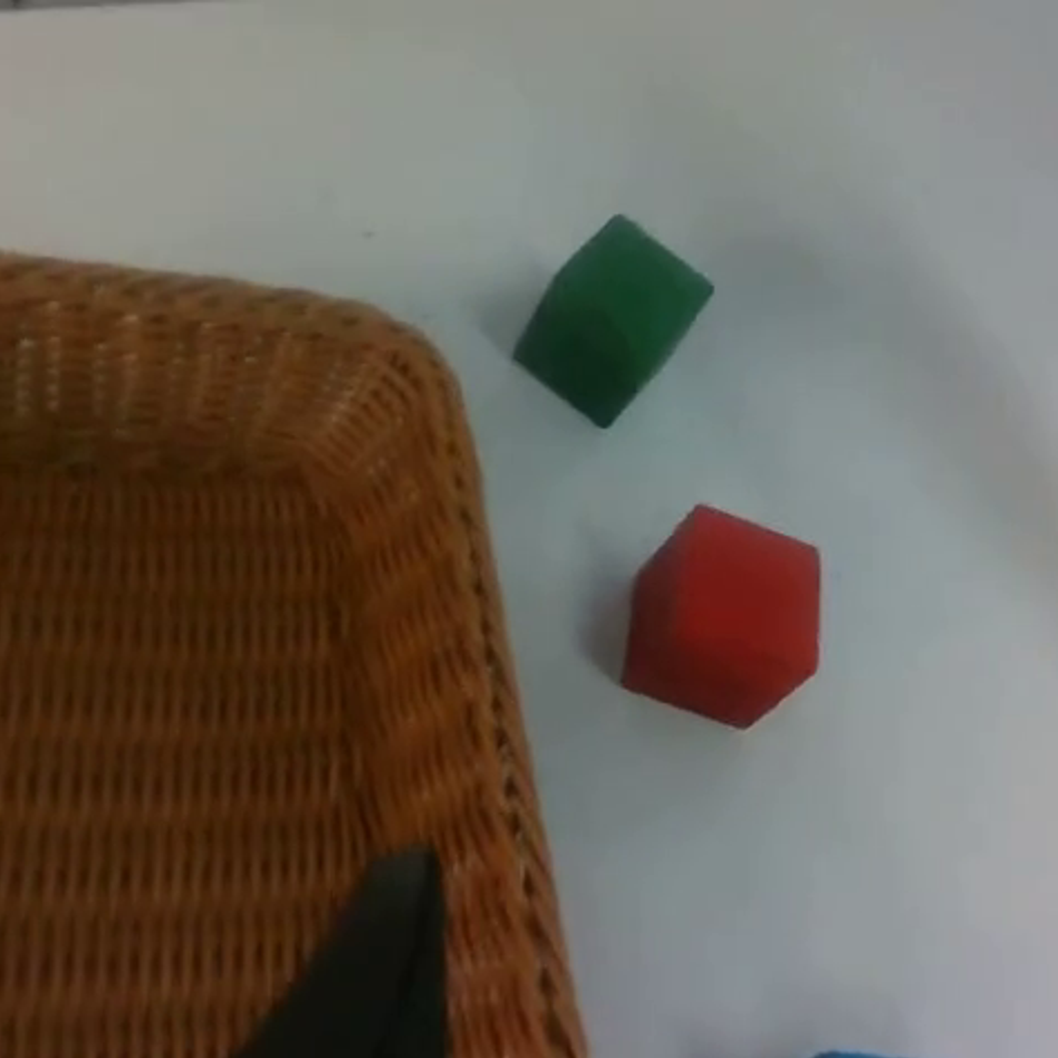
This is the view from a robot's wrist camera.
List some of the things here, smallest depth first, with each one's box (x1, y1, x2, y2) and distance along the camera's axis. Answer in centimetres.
1. red cube: [623, 507, 819, 728]; 43.8 cm
2. green cube: [516, 217, 714, 429]; 49.8 cm

